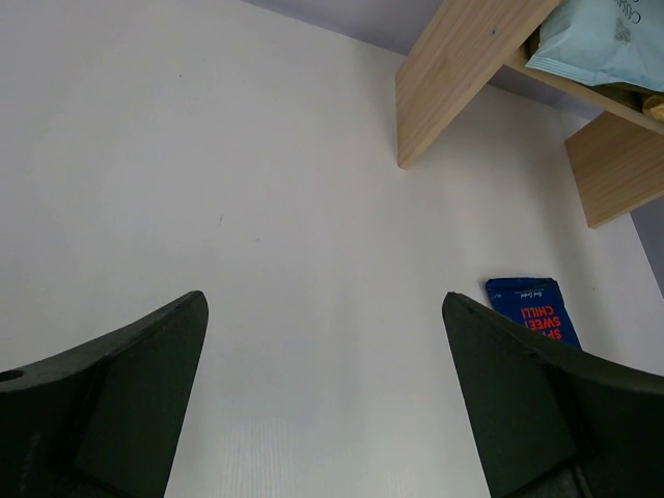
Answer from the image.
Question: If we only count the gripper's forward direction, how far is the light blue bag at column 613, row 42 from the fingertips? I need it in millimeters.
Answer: 340

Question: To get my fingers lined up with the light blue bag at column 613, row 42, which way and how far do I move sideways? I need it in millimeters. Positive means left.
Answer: -280

